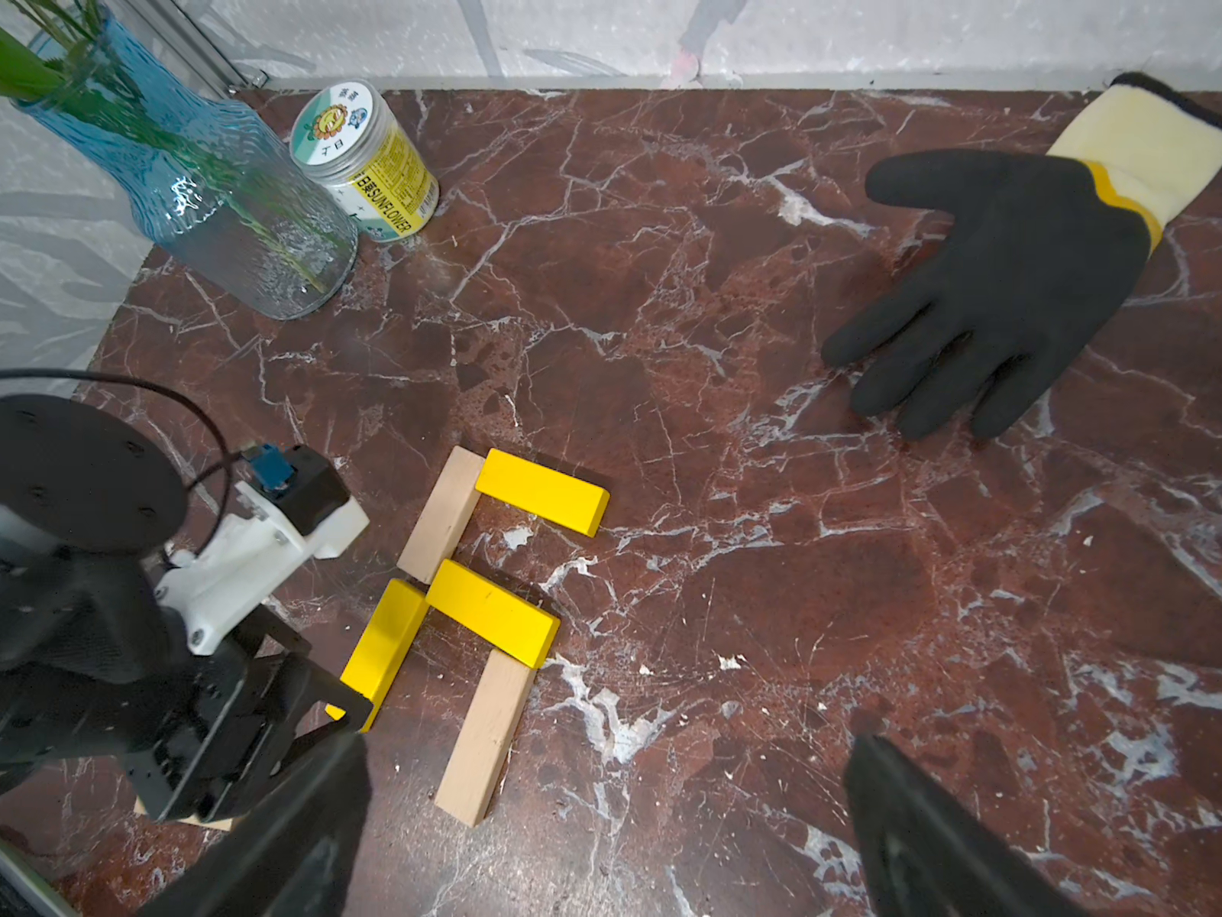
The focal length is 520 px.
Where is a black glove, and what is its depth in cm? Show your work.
Pixel: (1000, 310)
Endpoints: (869, 415), (1092, 103)
Size in the image = √((1092 - 869)² + (415 - 103)²) = 384 px
Actual size ≈ 23.1 cm
Distance from the camera = focal length · actual size / size in the image = 520 · 23.1 / 384 = 31.3 cm
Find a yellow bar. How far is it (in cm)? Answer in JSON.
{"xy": [552, 494], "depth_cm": 34.6}
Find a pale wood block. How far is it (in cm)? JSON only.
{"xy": [501, 695], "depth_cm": 31.8}
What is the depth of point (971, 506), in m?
0.291
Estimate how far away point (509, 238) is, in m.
0.437
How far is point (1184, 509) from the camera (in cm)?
26.5
